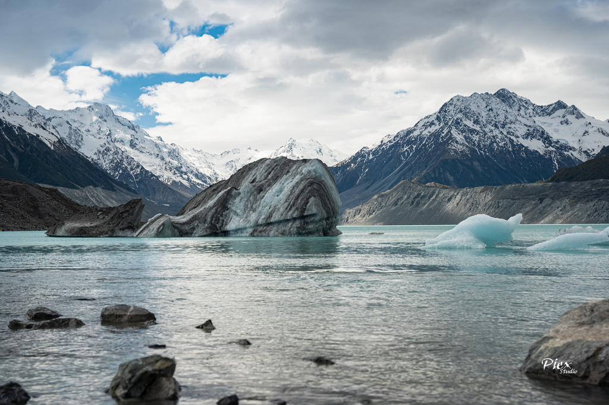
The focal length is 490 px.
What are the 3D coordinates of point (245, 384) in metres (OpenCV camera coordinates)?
(-0.95, 2.91, 7.76)

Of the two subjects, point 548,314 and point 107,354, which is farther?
point 548,314

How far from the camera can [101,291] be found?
18.3 m

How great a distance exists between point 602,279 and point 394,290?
9.33 metres

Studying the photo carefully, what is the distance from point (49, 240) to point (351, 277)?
6282 cm

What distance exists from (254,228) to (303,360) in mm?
68753

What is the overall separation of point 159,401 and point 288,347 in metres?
3.35

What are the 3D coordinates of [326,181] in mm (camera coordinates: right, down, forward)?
(3549, -3359, 77312)

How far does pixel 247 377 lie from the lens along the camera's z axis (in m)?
8.10

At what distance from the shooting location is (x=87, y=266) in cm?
2911

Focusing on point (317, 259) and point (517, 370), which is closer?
point (517, 370)

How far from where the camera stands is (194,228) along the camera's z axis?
260 feet

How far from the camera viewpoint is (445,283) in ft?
64.2

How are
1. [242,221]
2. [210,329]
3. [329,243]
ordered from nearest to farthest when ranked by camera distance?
[210,329]
[329,243]
[242,221]

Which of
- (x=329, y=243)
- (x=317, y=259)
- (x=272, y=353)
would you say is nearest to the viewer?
(x=272, y=353)

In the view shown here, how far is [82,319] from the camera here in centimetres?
1308

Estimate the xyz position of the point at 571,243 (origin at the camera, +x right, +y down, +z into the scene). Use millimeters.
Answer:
(22849, 3533, 41531)

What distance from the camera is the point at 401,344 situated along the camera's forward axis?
10070 millimetres

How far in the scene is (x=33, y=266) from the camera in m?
29.2

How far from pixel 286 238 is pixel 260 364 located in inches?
2550

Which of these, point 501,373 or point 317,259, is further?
point 317,259

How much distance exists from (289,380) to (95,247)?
47.4 metres

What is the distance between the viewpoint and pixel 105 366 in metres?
8.78
